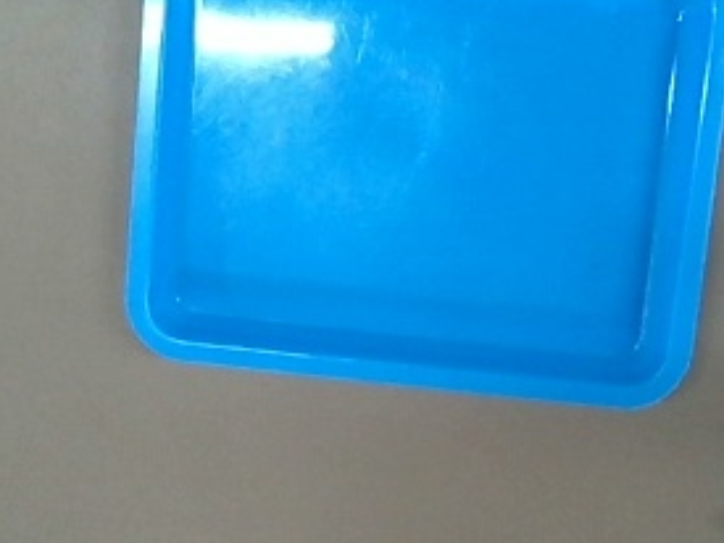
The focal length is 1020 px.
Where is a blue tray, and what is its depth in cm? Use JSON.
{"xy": [433, 141], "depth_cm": 61.2}
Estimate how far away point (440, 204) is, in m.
0.62
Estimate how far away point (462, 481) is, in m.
0.64
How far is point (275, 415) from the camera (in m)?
0.64
